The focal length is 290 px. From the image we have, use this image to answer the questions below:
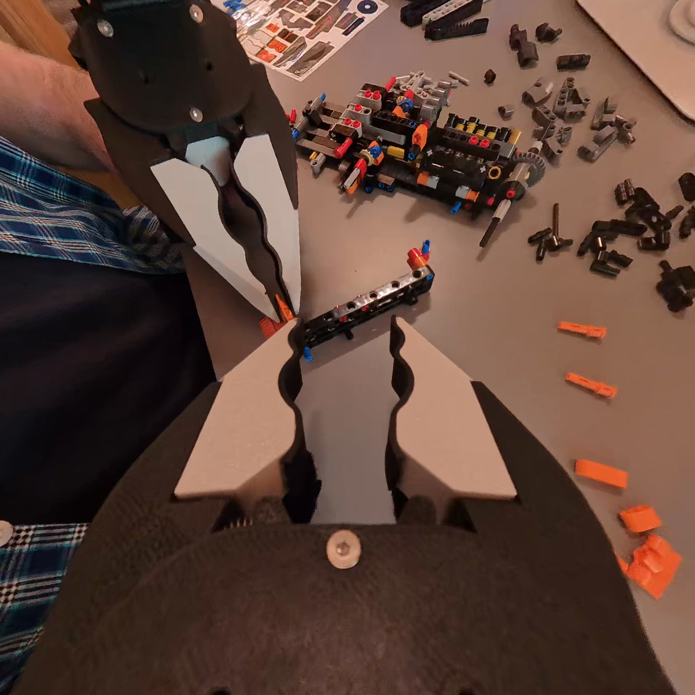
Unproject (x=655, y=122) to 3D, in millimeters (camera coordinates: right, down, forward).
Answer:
(250, -183, 237)

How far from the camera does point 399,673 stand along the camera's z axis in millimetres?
38

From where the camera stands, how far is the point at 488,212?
22.9 cm

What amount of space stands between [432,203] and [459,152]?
3.8 centimetres

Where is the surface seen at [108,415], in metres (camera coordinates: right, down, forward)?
(-0.135, 0.038, 0.165)

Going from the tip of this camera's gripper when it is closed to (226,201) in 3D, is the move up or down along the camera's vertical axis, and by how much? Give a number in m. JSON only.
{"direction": "up", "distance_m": 0.112}

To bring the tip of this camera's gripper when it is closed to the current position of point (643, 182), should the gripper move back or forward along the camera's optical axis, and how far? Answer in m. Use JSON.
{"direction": "forward", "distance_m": 0.067}

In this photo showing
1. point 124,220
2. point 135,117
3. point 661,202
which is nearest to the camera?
point 135,117

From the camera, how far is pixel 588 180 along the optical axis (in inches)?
8.92

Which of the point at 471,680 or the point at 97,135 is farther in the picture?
the point at 97,135

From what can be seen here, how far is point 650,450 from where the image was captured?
163mm

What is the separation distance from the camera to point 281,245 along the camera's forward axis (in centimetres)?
17.7

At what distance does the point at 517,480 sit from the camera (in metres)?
0.064

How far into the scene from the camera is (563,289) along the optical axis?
0.201 metres

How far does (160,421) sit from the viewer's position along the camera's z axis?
0.190m

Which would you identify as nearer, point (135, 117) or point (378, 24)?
point (135, 117)

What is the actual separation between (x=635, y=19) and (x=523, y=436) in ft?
1.466

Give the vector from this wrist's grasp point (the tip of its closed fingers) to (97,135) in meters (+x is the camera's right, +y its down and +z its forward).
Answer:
(-0.164, -0.124, 0.039)

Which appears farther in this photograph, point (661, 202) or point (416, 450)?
point (661, 202)

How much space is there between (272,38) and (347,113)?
8.46 inches

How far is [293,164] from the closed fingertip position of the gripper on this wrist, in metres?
0.099

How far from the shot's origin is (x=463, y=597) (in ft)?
0.145

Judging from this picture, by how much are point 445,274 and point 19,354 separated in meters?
0.247

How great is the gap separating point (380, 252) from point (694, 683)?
278 mm

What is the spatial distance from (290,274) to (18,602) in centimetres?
20.0

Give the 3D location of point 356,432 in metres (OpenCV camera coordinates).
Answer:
(0.006, 0.054, 0.186)

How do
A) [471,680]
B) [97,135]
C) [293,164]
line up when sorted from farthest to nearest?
[97,135], [293,164], [471,680]
